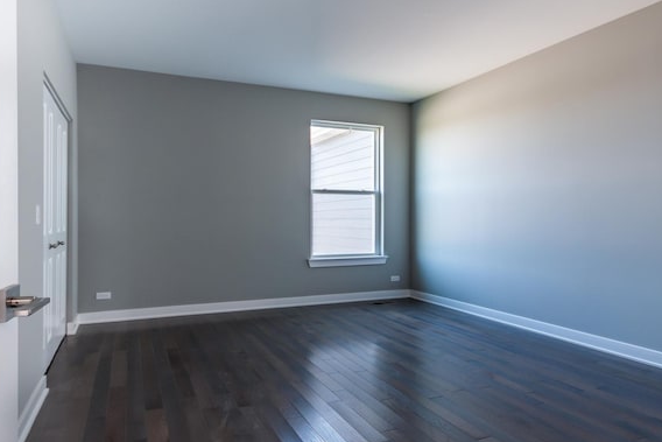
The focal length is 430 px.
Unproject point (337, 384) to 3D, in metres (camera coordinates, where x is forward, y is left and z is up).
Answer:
(2.81, -0.04, -1.08)

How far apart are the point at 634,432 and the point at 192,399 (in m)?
2.41

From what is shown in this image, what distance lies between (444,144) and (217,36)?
2989 millimetres

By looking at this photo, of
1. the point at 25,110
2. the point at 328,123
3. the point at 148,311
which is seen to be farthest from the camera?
the point at 328,123

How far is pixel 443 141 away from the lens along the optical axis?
5.42 m

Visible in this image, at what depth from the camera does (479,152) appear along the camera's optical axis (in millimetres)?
4862

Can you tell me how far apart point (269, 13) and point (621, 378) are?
369 centimetres

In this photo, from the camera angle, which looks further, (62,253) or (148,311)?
(148,311)

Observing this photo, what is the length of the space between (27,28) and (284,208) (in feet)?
10.8

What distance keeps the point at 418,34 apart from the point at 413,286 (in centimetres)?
339

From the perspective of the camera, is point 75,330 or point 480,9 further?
point 75,330

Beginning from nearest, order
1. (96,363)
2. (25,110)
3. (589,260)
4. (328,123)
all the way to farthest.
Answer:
(25,110)
(96,363)
(589,260)
(328,123)

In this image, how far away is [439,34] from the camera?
375 centimetres

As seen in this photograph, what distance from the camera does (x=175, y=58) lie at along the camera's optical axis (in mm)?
4275

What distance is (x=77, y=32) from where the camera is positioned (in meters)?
3.65

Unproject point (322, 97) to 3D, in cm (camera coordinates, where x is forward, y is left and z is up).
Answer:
(548, 12, 157)

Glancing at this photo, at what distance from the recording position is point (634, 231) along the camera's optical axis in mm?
3406

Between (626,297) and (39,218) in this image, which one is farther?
(626,297)

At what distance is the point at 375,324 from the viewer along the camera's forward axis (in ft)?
14.5

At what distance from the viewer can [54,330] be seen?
3228mm

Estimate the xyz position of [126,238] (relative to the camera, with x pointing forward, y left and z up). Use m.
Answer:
(4.52, 2.19, -0.19)

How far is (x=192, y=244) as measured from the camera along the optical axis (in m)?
4.81

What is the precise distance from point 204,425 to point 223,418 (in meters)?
0.11
